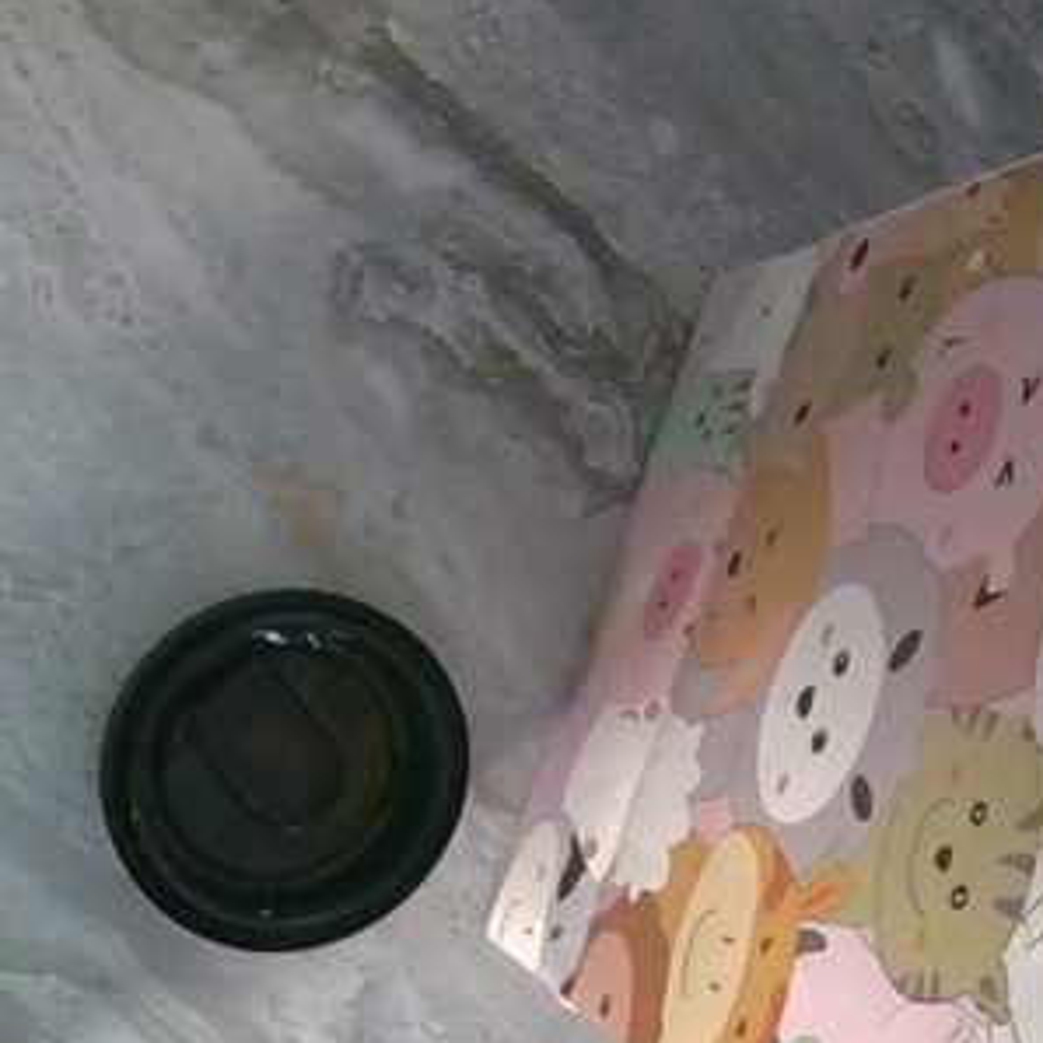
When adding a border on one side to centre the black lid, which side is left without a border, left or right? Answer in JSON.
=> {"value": "right"}
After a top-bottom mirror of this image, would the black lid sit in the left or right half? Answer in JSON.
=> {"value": "left"}
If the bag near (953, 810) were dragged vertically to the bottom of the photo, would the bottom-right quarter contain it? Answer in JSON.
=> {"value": "yes"}
